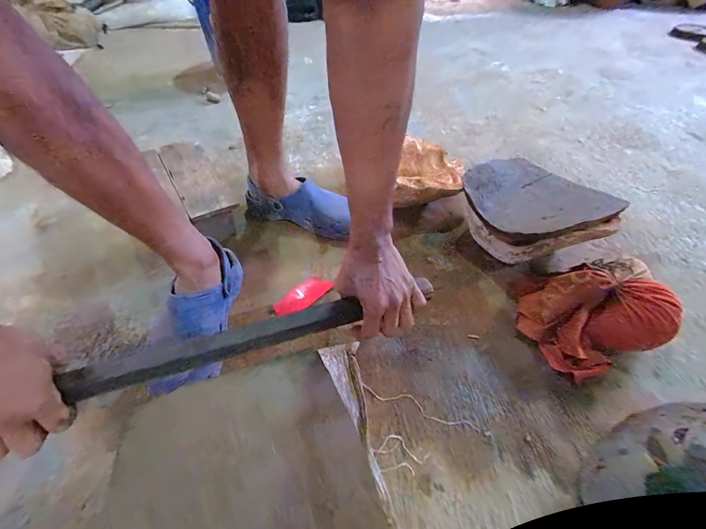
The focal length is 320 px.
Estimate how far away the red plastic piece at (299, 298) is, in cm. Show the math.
Opposite edges: (276, 315), (325, 279)
Physical size ≈ 10.9 cm
Size in the image = √((325 - 276)² + (315 - 279)²) = 61 px
Depth = focal length × physical size / size in the image = 320 × 10.9 / 61 = 57.2 cm
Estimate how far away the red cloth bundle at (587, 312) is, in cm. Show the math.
Opposite edges: (523, 335), (678, 296)
Physical size ≈ 25.6 cm
Size in the image = √((678 - 523)² + (335 - 296)²) = 160 px
Depth = focal length × physical size / size in the image = 320 × 25.6 / 160 = 51.2 cm
